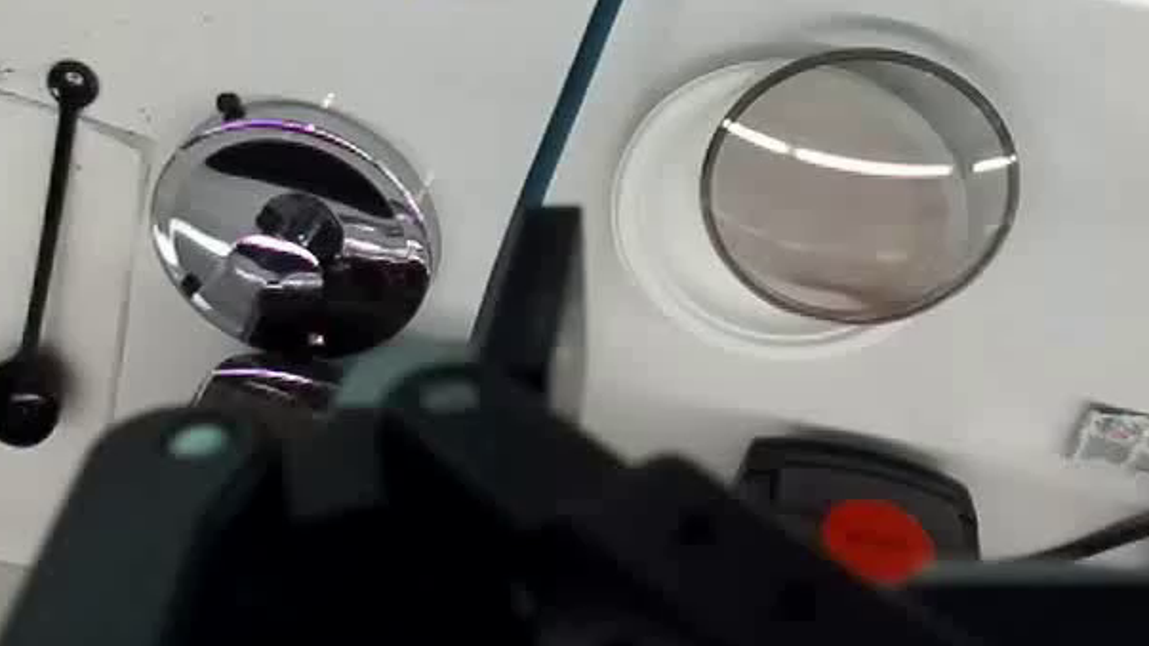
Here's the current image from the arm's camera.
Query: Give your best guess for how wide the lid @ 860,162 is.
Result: 13.3 cm
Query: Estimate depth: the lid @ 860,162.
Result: 59.4 cm
